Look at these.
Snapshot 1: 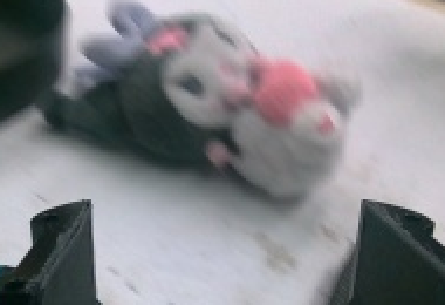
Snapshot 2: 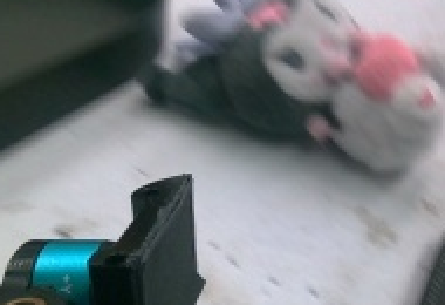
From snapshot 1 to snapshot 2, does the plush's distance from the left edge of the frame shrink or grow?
grow

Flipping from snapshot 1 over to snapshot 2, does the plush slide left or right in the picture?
right

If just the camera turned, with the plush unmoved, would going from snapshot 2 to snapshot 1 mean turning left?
no

